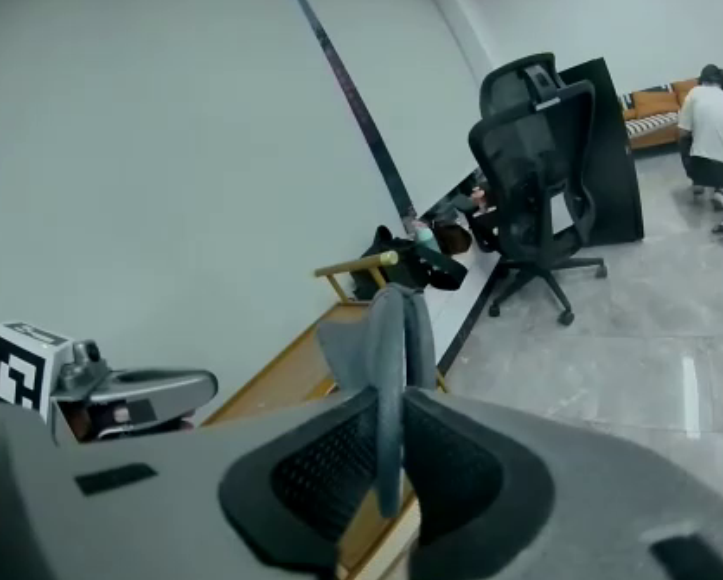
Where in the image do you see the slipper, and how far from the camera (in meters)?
(398, 336), 0.115 meters

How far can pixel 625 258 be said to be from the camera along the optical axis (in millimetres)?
1034

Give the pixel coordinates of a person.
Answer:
(715, 130)

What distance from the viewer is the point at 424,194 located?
1429 mm

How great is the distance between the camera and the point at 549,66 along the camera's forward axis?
1.725 ft

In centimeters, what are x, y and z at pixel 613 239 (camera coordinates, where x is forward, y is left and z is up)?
(114.2, -151.9, 27.2)

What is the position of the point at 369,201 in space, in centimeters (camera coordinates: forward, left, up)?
(126.2, -3.4, 44.3)

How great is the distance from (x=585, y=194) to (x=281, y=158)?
4.289 ft

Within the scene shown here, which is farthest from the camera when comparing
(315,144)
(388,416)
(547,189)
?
(315,144)

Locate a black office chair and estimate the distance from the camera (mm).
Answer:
(538, 163), 774 mm

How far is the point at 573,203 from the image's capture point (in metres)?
0.818

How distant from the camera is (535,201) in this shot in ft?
2.852

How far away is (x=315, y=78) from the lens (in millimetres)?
1042

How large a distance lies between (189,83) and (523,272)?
1.796 m

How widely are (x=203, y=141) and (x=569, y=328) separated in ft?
5.637

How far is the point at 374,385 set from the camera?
10.8 centimetres

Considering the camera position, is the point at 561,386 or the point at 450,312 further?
the point at 450,312

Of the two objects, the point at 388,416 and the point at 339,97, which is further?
the point at 339,97

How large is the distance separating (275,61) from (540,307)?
1800 millimetres

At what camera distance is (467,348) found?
1.302m
